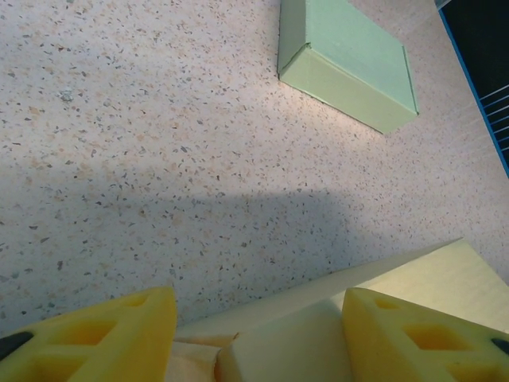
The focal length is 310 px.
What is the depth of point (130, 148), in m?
0.185
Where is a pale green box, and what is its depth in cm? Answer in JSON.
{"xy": [338, 57], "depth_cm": 27.0}
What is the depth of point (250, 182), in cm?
22.5
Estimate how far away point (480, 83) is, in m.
0.606
